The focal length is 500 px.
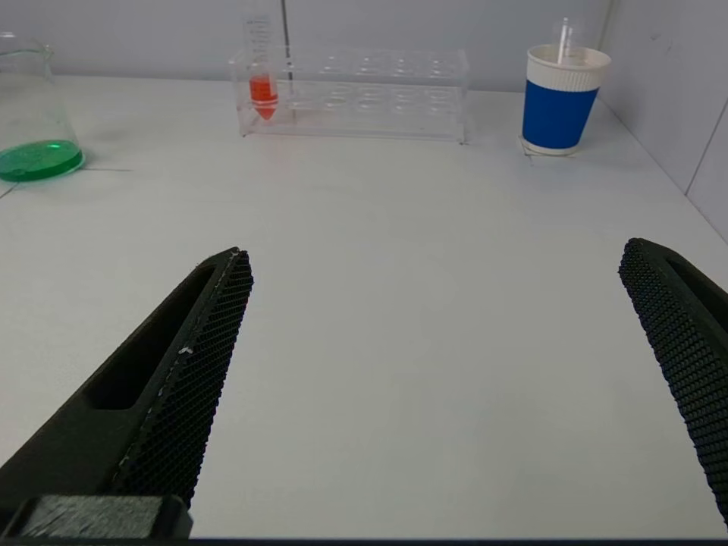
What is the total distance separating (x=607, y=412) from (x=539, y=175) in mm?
271

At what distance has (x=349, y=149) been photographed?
19.73 inches

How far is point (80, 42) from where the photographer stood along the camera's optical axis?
0.677 metres

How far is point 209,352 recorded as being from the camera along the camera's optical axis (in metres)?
0.099

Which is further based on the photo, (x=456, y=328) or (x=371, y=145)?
(x=371, y=145)

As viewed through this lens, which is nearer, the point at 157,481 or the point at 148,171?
the point at 157,481

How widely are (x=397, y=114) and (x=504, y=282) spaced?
29.5 centimetres

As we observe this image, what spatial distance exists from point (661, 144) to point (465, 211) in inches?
9.52

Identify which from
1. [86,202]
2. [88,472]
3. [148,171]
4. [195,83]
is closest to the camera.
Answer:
[88,472]

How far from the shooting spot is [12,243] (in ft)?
1.237

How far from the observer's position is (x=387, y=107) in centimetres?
57.9

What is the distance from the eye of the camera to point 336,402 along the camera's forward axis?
0.850ft

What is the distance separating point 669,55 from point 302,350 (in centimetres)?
45.9

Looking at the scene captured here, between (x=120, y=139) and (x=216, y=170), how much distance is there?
0.134 metres

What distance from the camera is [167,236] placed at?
38.2 cm

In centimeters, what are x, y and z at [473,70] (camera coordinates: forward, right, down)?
(65.3, 14.8, -27.1)

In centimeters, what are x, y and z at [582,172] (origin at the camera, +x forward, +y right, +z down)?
(46.6, 21.3, -9.8)

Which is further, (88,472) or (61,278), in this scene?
(61,278)

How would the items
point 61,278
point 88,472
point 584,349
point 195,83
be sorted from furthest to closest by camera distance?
point 195,83 > point 61,278 > point 584,349 > point 88,472

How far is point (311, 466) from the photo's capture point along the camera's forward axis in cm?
23.0

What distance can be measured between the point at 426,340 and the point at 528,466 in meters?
0.093

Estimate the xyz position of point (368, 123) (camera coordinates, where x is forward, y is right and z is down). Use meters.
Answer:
(0.543, 0.007, -0.163)

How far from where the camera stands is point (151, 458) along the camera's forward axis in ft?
0.248
